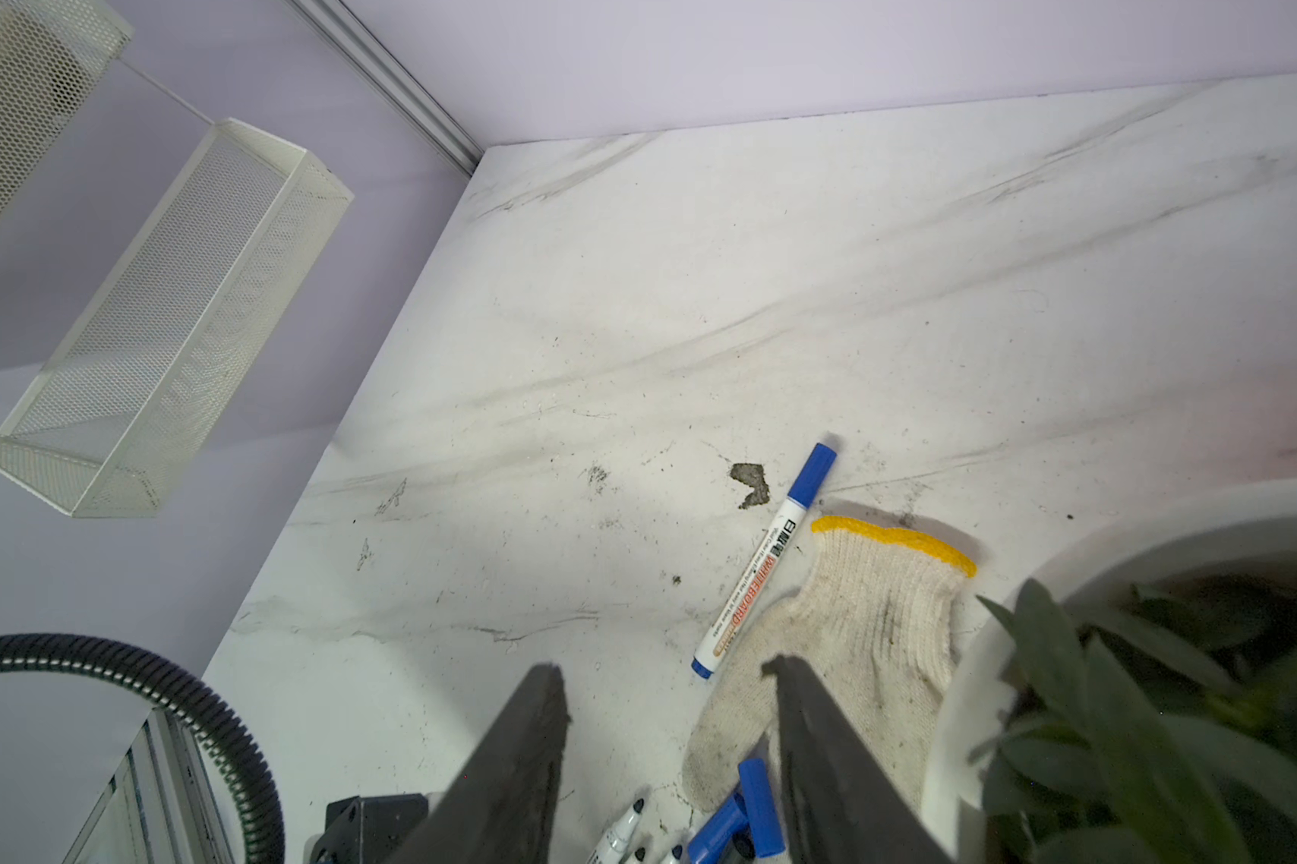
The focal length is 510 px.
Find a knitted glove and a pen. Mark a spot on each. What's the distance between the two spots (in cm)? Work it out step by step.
Knitted glove: pixel (865, 622), depth ≈ 25.0 cm
Pen: pixel (708, 657), depth ≈ 27.8 cm
Difference across the image ≈ 8.0 cm
Depth difference = 27.8 - 25.0 = 2.8 cm
Total distance = √(difference across the image² + depth difference²) = √(8.0² + 2.8²) = 8.5 cm
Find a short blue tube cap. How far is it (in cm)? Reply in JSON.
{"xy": [749, 767], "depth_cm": 25.0}
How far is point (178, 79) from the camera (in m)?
0.48
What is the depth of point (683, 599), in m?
0.31
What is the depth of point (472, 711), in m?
0.36
